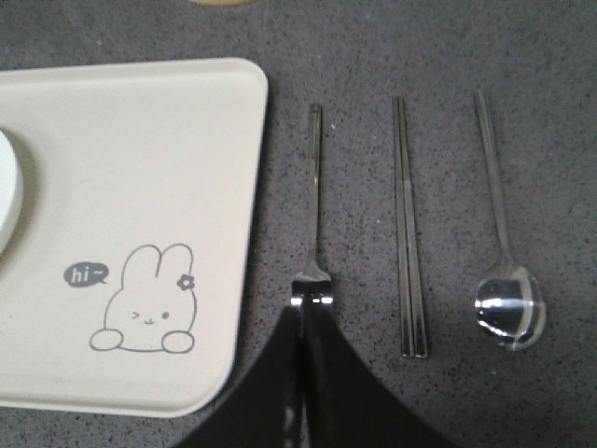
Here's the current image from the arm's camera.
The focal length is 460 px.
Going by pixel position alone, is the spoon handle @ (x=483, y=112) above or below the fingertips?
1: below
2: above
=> 2
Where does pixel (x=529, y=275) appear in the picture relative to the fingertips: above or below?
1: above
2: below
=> 1
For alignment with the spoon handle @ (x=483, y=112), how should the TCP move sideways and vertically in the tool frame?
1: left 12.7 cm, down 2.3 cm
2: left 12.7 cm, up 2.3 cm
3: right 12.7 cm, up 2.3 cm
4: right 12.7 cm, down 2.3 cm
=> 3
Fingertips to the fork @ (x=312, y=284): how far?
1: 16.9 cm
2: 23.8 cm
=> 1
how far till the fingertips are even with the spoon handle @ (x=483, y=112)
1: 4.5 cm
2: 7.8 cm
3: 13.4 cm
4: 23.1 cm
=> 4
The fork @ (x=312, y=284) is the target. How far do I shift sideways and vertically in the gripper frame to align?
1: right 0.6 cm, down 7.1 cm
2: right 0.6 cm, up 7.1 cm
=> 1
